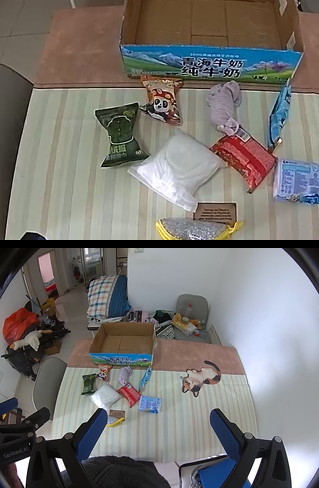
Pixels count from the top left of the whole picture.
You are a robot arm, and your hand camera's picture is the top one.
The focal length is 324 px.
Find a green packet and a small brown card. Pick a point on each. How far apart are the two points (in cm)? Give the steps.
Green packet: at (119, 135), depth ≈ 55.5 cm
Small brown card: at (216, 211), depth ≈ 55.6 cm
Gap across the image ≈ 21.5 cm
Depth gap = 55.6 - 55.5 = 0.1 cm
Total distance = √(gap across the image² + depth gap²) = √(21.5² + 0.1²) = 21.5 cm
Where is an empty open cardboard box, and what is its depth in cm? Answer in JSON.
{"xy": [213, 13], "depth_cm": 72.4}
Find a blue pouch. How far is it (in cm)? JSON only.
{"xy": [281, 113], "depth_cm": 60.6}
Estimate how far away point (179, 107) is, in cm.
63.3
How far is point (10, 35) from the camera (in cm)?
168.2
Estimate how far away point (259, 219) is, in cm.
54.9
